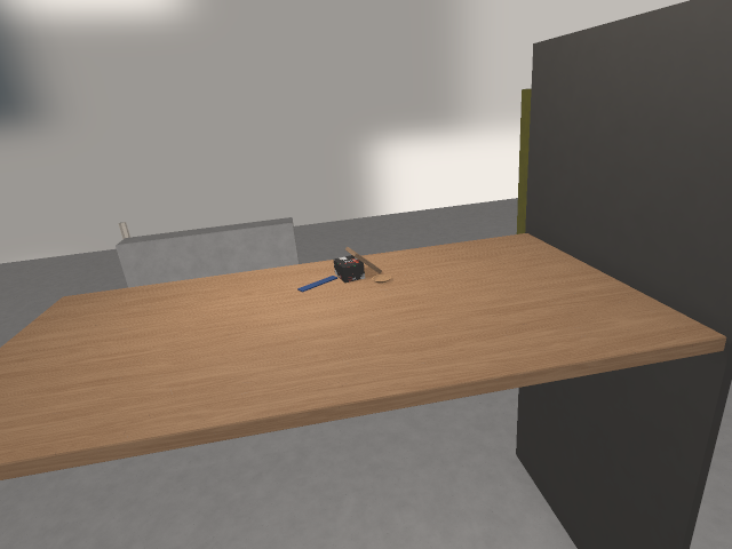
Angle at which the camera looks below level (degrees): 21
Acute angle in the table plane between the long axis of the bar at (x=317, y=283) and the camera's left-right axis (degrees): 41
